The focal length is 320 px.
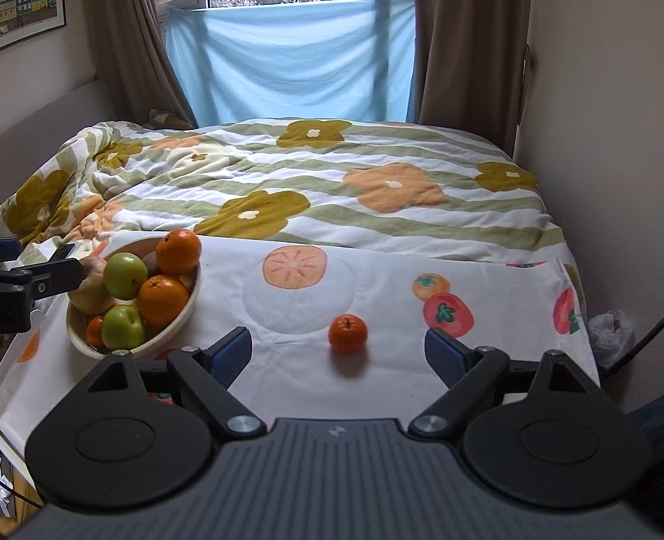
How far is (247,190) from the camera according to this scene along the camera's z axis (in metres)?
0.894

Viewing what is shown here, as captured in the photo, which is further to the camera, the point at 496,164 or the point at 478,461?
the point at 496,164

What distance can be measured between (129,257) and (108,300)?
66mm

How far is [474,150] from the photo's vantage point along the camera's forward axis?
1.050 meters

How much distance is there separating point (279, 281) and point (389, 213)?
0.479 meters

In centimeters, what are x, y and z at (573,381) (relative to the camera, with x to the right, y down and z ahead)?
(6.8, 3.2, 6.6)

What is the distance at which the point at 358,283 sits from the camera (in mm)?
372

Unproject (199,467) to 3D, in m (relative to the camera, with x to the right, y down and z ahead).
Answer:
(-0.023, 0.034, 0.044)

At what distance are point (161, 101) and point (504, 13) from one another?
70.15 inches

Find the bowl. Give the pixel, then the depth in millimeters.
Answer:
[191, 303], 308 millimeters

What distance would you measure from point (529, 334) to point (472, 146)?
1000 millimetres

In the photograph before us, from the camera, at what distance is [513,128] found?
1.163 meters

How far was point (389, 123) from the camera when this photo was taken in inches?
46.56

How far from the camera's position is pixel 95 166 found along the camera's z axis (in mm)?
938

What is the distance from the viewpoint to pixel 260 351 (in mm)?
308

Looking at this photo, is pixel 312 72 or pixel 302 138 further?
pixel 312 72

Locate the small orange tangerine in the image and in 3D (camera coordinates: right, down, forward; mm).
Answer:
(347, 333), at (15, 59, 292)

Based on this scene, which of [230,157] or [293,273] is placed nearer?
[293,273]

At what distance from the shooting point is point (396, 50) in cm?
122.2
